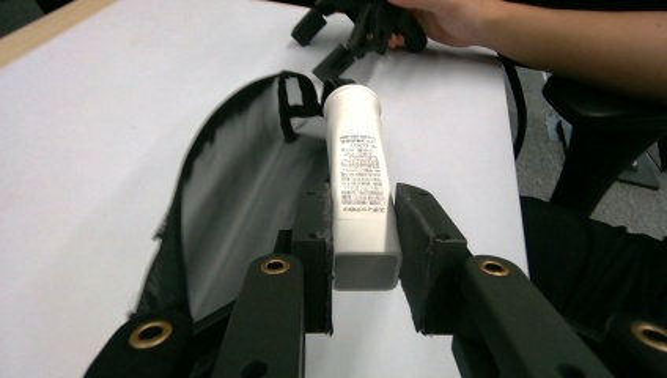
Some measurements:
- Which one's further back, point (394,125) or point (524,167)?
- point (524,167)
- What's the distance between point (394,125) and point (524,167) in inches?
- 45.2in
- Tell me the distance between point (68,90) and point (353,274). I need it in inches.
- 15.1in
- Q: distance between point (51,347) and point (32,93) in inches?
- 10.8in
- Give me the range from the camera to point (51,347). I need it in inches.
- 7.4in
- In this image, is point (519,252) over 19in away from the camera?
- no
- Which has more distance from the camera: point (353,274) or point (68,90)?
- point (68,90)
